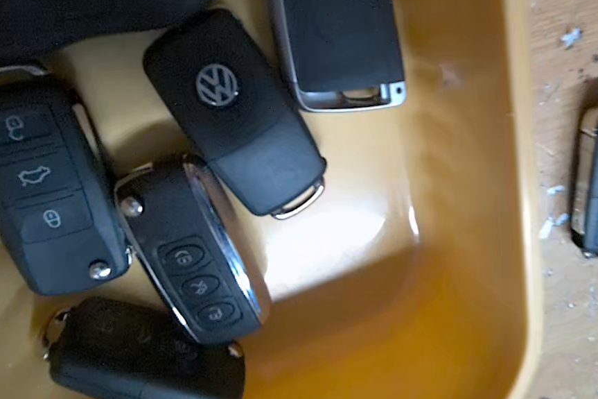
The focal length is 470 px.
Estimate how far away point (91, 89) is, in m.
0.149
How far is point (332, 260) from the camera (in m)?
0.192
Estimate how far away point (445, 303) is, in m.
0.190
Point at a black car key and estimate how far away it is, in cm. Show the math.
Location: (122, 357)
Endpoints: (44, 334), (244, 386)
Apparent span = √((244 - 44)² + (386 - 334)²) = 207 px
Actual span ≈ 6.9 cm
Depth = focal length · actual span / apparent span = 470 · 6.9 / 207 = 15.7 cm
